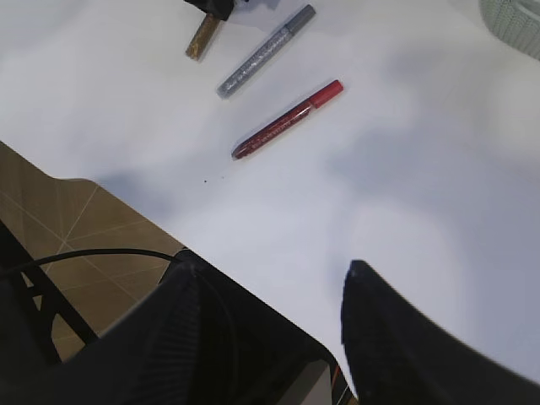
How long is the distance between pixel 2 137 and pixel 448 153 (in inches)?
20.43

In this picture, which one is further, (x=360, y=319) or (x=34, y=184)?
(x=34, y=184)

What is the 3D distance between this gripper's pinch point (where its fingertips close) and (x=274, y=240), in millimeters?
291

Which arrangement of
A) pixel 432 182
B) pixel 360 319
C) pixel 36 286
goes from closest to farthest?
pixel 360 319
pixel 432 182
pixel 36 286

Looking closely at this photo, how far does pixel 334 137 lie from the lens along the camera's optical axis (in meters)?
0.41

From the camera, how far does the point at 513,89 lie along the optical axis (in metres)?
0.37

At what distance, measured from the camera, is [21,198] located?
4.609 ft

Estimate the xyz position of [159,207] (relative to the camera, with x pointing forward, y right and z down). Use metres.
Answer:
(0.449, -0.122, 0.023)

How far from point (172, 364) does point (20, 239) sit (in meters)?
1.54

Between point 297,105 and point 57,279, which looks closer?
point 297,105

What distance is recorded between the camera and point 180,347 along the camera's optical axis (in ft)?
0.33

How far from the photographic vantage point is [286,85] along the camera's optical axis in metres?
0.43

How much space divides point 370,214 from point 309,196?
0.201ft

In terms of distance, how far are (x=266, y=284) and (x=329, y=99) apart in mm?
194

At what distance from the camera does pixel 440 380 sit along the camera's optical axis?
2.55 inches

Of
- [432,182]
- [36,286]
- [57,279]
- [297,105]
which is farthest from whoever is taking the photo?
[57,279]

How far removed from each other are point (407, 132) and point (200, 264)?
26.7 cm

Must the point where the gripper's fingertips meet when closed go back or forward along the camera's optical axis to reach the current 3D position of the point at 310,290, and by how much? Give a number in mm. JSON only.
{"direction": "forward", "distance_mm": 274}

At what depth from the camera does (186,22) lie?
18.59 inches

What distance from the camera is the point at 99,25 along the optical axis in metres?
0.50

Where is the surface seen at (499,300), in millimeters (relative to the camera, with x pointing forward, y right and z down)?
(353, 192, 96)

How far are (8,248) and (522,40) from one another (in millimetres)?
604

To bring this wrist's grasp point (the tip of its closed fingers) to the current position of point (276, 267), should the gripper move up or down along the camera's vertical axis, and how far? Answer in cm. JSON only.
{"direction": "down", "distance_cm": 5.4}

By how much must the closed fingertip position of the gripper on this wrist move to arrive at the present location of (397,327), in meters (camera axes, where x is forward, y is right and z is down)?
(-0.039, 0.026, 0.002)

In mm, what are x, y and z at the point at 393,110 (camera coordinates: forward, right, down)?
(398, 117, -73)

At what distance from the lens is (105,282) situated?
1307mm
